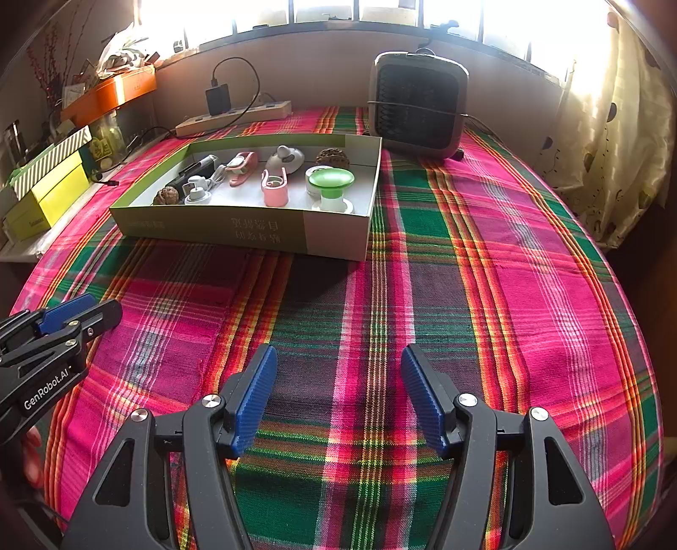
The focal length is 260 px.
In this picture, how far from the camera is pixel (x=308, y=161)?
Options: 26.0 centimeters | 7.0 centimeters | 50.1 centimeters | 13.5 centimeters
26.0 centimeters
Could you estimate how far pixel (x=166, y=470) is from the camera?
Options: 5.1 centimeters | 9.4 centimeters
5.1 centimeters
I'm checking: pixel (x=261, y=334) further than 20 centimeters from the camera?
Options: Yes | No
No
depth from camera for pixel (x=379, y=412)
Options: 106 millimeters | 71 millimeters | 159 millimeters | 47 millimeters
106 millimeters
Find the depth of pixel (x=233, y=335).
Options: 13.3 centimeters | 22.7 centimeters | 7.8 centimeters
13.3 centimeters
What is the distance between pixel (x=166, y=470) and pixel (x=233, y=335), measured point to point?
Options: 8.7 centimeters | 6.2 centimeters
8.7 centimeters
